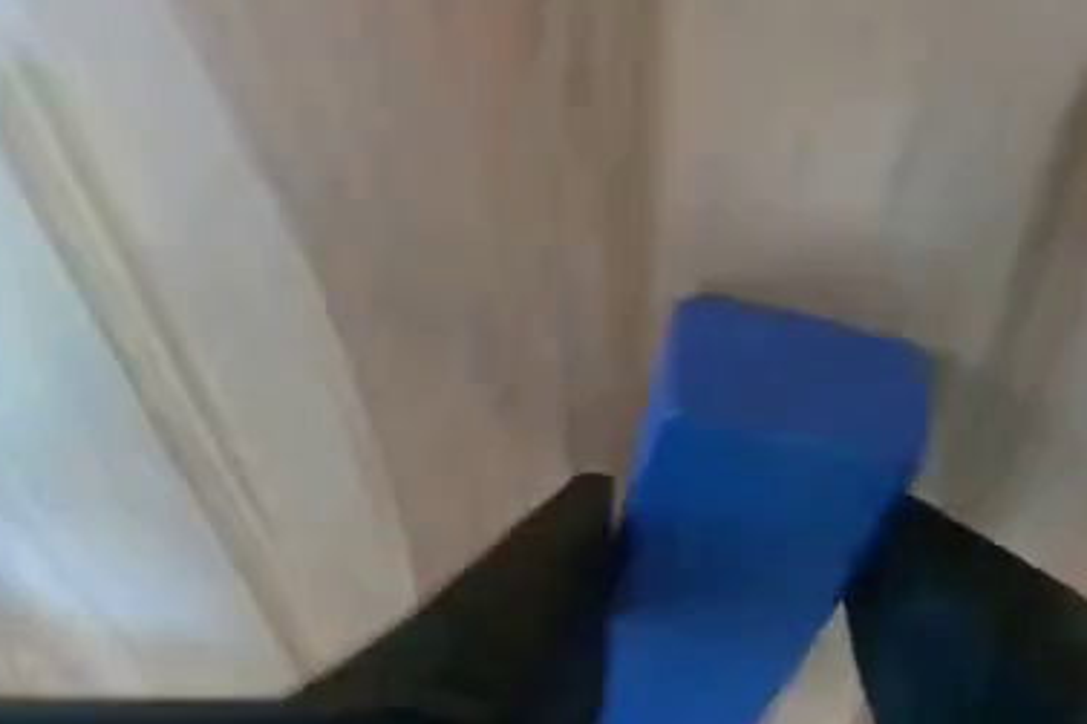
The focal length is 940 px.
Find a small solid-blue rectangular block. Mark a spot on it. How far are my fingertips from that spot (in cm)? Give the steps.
Where the fingertips would meet: at (742, 521), depth: about 11.0 cm
Small solid-blue rectangular block: at (779, 439), depth: about 8.3 cm
Ahead = object depth - fingertip depth = 8.3 - 11.0 = -2.7 cm
Right of the fingertips: about 0.1 cm
Down from the fingertips: about -1.2 cm
Total distance = sqrt(ahead^2 + right^2 + down^2) = sqrt((-2.7)^2 + 0.1^2 + (-1.2)^2) = 3.0 cm
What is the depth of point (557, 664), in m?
0.07
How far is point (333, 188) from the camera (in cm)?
9.2
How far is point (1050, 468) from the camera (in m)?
0.10
